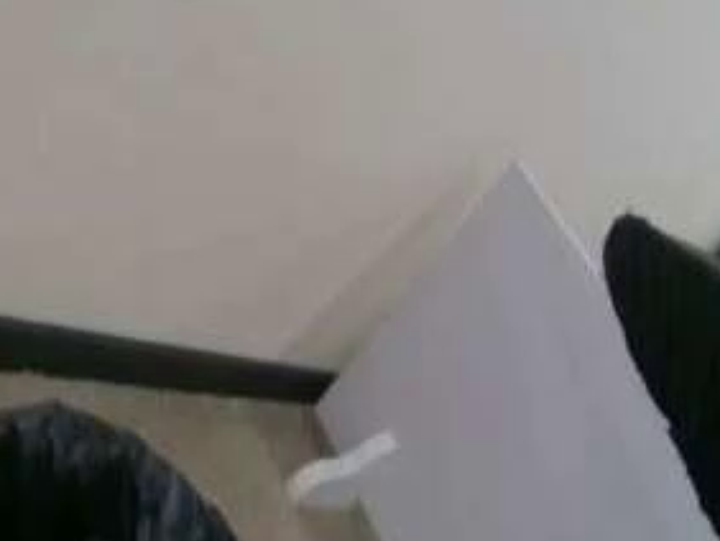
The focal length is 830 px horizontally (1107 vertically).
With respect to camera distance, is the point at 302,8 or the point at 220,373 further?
the point at 220,373

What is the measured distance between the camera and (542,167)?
129.6 cm

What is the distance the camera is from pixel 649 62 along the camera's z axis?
50.55 inches

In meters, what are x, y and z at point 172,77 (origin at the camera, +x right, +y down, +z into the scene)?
(-0.167, -0.129, 0.715)

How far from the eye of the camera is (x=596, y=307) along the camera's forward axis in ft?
3.553

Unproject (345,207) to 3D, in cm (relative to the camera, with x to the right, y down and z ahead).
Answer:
(-2.0, -5.8, 103.0)

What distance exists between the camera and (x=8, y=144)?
25.48 inches

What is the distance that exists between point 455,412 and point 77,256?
0.571 metres

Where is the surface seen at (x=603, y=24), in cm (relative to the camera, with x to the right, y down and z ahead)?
(30.8, -24.0, 112.9)

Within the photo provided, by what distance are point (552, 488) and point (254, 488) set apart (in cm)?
37.1

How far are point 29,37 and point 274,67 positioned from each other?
25.9 centimetres

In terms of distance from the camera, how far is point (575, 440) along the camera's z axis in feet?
3.532

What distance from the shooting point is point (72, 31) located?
0.618 metres

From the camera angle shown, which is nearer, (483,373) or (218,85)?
(218,85)

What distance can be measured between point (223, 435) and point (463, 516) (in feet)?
1.074

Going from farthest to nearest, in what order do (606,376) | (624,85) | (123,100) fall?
(624,85), (606,376), (123,100)

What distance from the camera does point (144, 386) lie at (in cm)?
99.3

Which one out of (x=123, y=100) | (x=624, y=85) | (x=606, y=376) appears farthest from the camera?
(x=624, y=85)

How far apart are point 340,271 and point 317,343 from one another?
0.403 feet

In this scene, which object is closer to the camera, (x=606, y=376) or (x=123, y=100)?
(x=123, y=100)

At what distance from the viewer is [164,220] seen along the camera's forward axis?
2.723 ft

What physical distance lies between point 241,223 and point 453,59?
28.1 centimetres

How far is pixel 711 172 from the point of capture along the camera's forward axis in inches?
69.14
